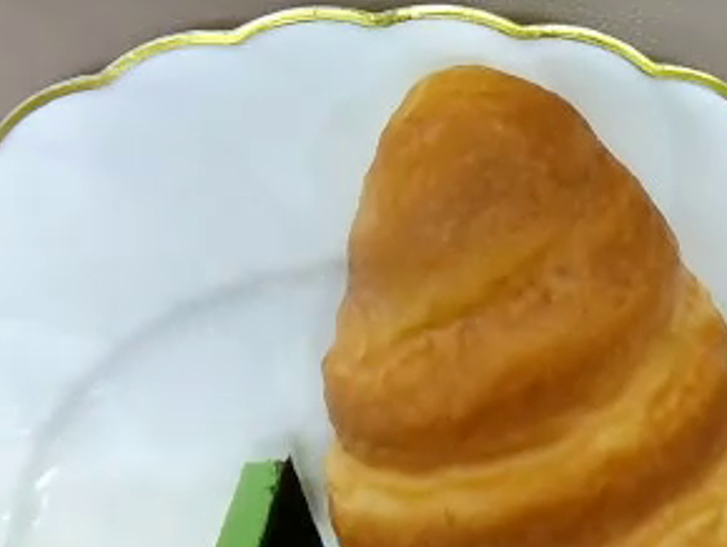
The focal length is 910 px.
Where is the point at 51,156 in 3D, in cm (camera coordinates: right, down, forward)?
(-4.5, -1.6, 12.4)

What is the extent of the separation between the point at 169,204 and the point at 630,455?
71 millimetres

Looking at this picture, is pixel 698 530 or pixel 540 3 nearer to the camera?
pixel 698 530

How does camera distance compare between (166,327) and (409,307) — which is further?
(166,327)

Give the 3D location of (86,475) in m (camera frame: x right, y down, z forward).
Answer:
(-0.047, 0.034, 0.148)

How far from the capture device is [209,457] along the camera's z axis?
0.146 meters

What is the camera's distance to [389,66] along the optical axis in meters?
0.119

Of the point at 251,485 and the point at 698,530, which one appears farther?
the point at 251,485

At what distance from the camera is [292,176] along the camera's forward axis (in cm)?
12.7

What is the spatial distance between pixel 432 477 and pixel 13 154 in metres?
0.073

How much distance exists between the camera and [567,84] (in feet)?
0.392

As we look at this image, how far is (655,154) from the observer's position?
122 millimetres

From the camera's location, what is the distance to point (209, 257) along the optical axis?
13.2 centimetres

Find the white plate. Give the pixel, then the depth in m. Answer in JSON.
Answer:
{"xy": [83, 377], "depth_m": 0.140}

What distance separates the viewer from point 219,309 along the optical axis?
0.445ft

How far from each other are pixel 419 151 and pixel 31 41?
0.224 ft

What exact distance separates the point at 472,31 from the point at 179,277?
2.18 inches

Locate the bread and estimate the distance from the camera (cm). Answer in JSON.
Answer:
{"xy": [545, 427], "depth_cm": 10.5}

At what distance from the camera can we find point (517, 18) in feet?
0.423
